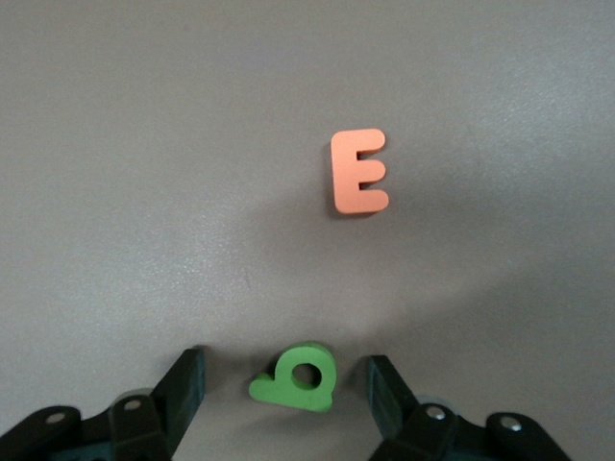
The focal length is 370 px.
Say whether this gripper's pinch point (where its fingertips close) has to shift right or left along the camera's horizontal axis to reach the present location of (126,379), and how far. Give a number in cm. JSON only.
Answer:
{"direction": "left", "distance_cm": 6.6}

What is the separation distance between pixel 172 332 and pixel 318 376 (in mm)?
62

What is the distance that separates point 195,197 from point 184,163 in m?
0.01

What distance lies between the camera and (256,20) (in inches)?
5.99

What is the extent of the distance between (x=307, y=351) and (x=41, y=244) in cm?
12.0

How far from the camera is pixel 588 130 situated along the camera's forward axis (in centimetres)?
14.6

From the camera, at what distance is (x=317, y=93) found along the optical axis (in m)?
0.15

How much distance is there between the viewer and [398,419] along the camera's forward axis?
0.358ft

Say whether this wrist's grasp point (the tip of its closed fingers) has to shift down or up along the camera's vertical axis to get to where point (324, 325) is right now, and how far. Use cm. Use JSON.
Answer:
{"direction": "up", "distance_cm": 2.6}

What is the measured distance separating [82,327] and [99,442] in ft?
0.22

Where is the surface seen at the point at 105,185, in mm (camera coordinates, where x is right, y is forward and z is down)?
(-86, 154, -20)

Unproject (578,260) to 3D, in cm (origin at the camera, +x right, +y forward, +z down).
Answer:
(10.6, 14.6, 1.0)

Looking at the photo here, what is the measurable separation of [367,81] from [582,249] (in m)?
0.11

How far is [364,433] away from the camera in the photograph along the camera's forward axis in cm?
14.9

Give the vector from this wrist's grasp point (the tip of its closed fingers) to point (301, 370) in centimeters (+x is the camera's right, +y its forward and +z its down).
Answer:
(0.7, -1.4, -0.7)

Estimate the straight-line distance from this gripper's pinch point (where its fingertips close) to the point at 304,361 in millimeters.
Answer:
26

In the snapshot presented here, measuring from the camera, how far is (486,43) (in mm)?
148

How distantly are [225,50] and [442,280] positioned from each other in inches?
5.08

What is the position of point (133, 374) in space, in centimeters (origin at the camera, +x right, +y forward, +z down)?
(-7.4, 15.3, 5.8)

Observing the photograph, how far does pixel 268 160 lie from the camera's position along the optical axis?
15.2 cm

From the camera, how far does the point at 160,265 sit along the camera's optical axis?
0.15m

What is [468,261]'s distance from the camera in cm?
14.8
